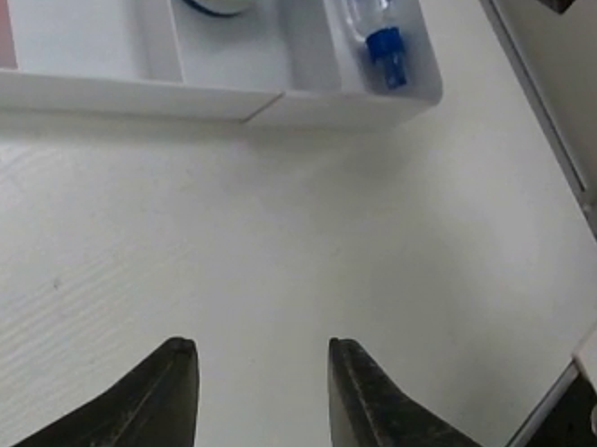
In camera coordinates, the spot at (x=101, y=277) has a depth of 33.1 centimeters.
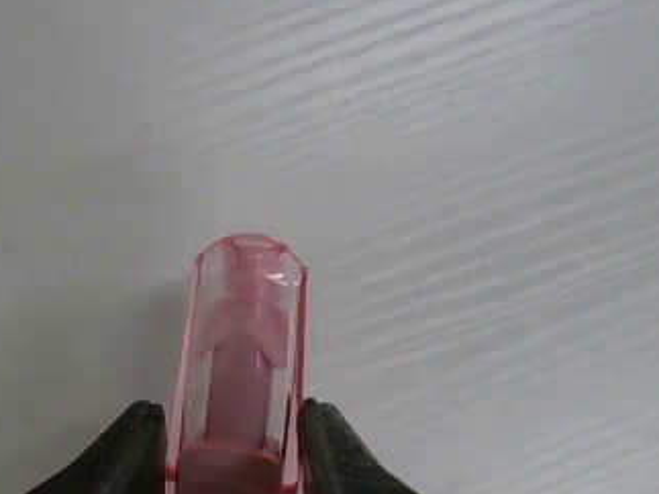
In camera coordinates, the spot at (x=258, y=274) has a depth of 13.9 centimeters.
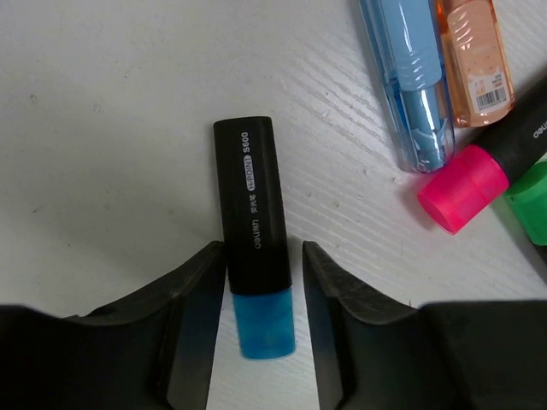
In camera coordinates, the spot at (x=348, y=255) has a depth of 15.8 centimeters.
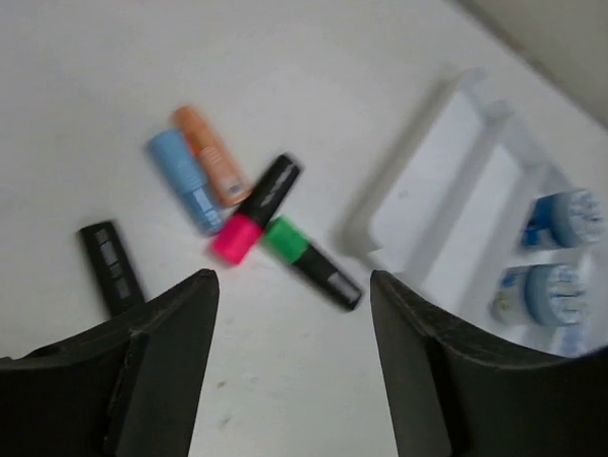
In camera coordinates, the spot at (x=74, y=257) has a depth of 26.5 centimeters.
